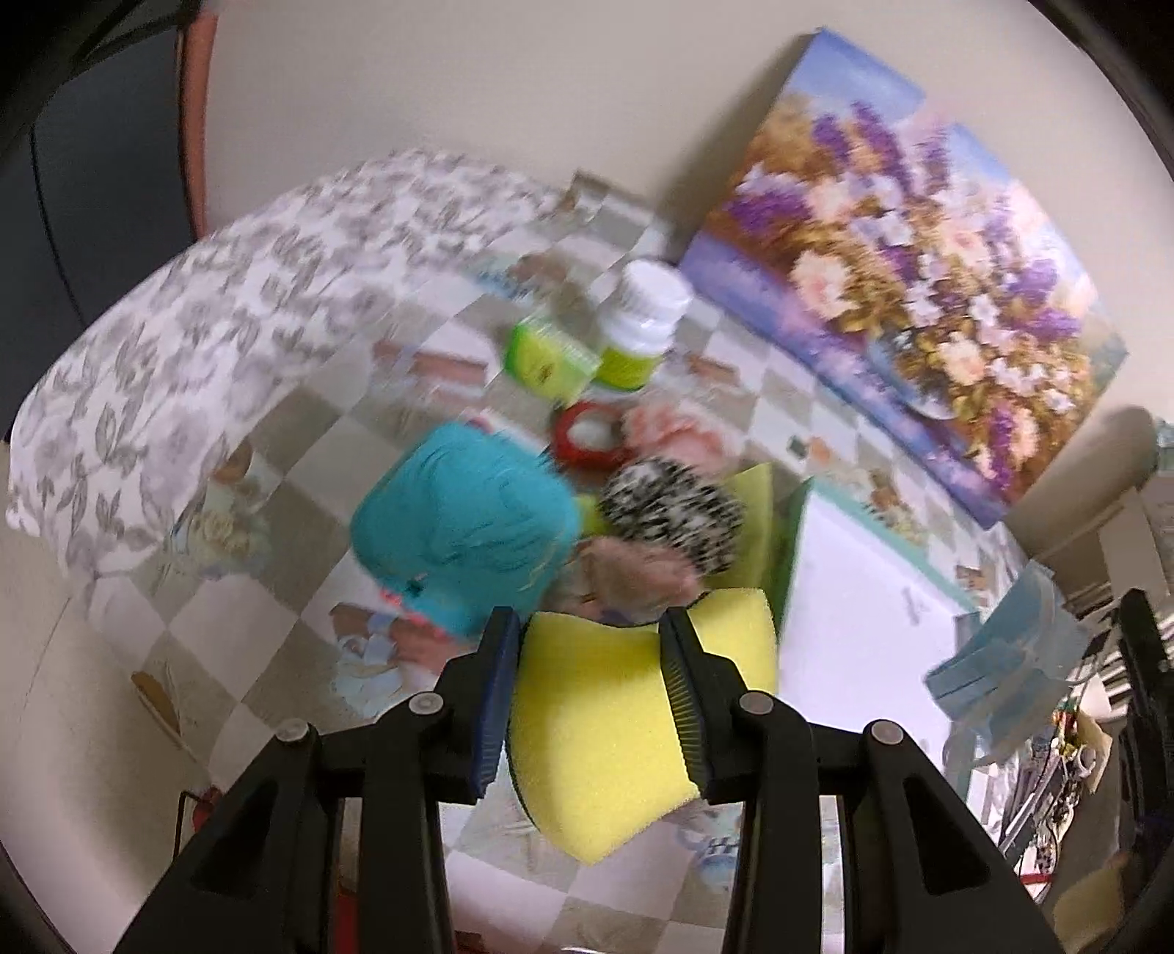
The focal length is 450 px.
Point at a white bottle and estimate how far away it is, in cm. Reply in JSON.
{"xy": [650, 299], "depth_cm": 25.9}
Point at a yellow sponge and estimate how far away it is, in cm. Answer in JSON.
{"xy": [596, 763], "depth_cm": 10.7}
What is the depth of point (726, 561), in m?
0.252
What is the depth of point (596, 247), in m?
0.456
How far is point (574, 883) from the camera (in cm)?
17.6
